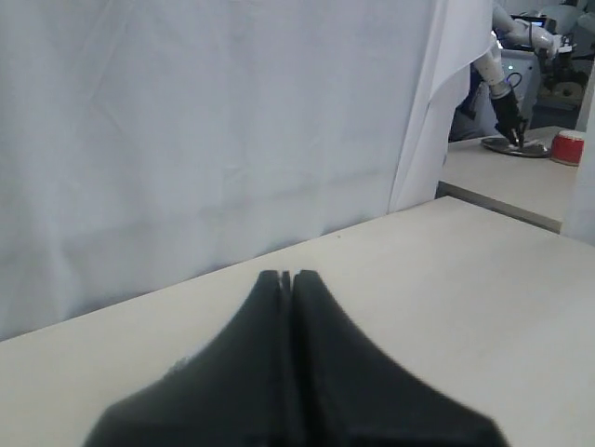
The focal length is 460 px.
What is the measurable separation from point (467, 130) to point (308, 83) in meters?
1.601

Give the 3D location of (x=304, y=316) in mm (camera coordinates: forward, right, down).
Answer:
(92, 2, 22)

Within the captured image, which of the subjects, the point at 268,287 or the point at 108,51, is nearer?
the point at 268,287

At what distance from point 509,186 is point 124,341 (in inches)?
47.55

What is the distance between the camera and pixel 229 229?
2.484 feet

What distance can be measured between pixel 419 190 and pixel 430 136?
0.135 meters

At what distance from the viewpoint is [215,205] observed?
0.720 m

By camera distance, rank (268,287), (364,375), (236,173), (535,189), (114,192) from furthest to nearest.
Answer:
(535,189) > (236,173) > (114,192) > (268,287) > (364,375)

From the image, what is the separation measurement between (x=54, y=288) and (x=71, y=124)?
0.716 feet

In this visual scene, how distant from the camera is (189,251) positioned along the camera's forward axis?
28.49 inches

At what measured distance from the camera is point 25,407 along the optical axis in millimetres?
499

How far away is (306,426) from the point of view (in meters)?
0.071

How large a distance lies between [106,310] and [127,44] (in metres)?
0.376

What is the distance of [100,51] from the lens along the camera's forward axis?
1.765 feet

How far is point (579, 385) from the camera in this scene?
22.92 inches

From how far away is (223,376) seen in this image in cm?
6.7

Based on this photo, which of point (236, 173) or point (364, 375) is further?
point (236, 173)

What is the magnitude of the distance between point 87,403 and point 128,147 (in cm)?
30.6

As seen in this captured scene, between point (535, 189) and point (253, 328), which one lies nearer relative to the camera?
point (253, 328)

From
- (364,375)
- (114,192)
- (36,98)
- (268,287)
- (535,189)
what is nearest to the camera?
(364,375)

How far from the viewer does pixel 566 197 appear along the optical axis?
1.325m

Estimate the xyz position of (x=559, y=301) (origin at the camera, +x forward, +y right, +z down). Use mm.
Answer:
(776, 442, 163)

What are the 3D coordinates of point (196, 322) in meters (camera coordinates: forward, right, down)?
(0.659, -0.142, 0.170)
